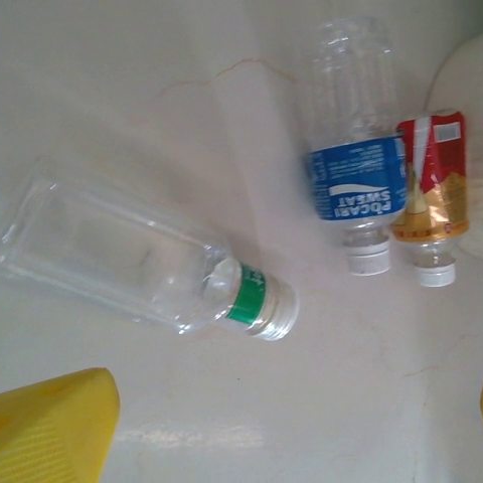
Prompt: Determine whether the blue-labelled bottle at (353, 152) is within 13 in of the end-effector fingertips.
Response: Yes

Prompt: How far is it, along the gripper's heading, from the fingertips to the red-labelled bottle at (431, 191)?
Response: 7.9 in

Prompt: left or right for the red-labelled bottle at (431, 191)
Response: Right

